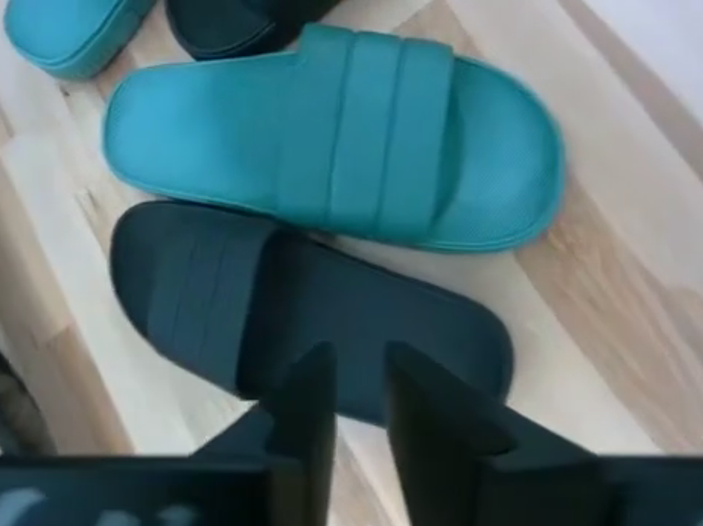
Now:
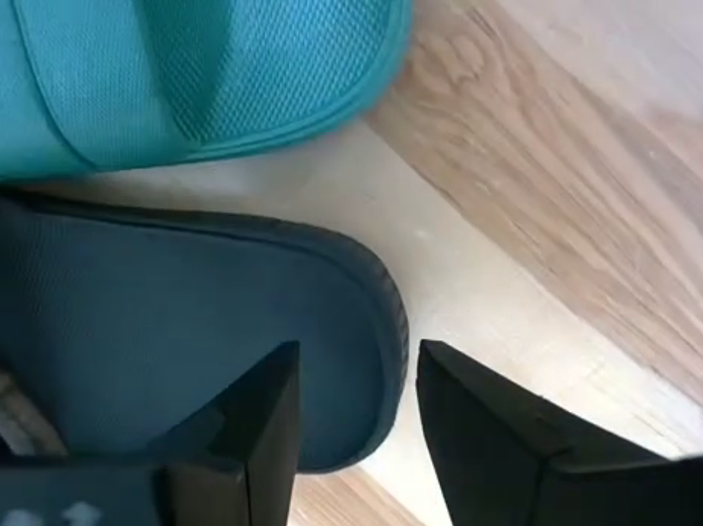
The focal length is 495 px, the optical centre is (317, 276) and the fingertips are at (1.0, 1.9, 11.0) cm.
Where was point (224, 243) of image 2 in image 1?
[425, 296]
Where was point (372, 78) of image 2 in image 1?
[527, 233]
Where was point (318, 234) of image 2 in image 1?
[474, 308]
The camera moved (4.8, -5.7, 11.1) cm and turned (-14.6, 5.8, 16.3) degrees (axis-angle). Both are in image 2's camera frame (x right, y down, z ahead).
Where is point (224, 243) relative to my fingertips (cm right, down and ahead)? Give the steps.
Match in image 1: (425, 296)
Lens distortion: small
Corrected for the turn = (425, 296) rotated by (14.6, -5.8, -16.3) degrees = (359, 146)
Parallax in x = 359 - 224 = 135 px
Pixels from centre = 359 - 317 = 42 px
Depth = (focal length * move right - pixels from centre * move ahead) / parallax = (495 * 4.8 - 42 * 11.1) / 135 = (2376 - 466.2) / 135 = 1909.8 / 135 = 14.1 cm
Right of the camera = (x - centre x) * depth / focal length = (224 - 317) * 14.1 / 495 = -2.6 cm
Down from the camera = (y - centre y) * depth / focal length = (243 - 276) * 14.1 / 495 = -0.9 cm
From the fingertips = (right, down, depth) - fingertips = (-2.6, -0.9, 14.1) - (1.0, 1.9, 11.0) = (-3.6, -2.8, 3.1) cm
If I closed now, would that point be between the fingertips? no
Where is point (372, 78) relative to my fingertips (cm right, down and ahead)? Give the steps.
Match in image 1: (527, 233)
Lens distortion: small
Corrected for the turn = (527, 233) rotated by (14.6, -5.8, -16.3) degrees = (444, 52)
Parallax in x = 444 - 372 = 72 px
Pixels from centre = 444 - 317 = 127 px
Depth = (focal length * move right - pixels from centre * move ahead) / parallax = (495 * 4.8 - 127 * 11.1) / 72 = (2376 - 1409.7) / 72 = 966.3 / 72 = 13.4 cm
Right of the camera = (x - centre x) * depth / focal length = (372 - 317) * 13.4 / 495 = 1.5 cm
Down from the camera = (y - centre y) * depth / focal length = (78 - 276) * 13.4 / 495 = -5.4 cm
From the fingertips = (right, down, depth) - fingertips = (1.5, -5.4, 13.4) - (1.0, 1.9, 11.0) = (0.5, -7.3, 2.4) cm
If I closed now, would that point be between the fingertips? no
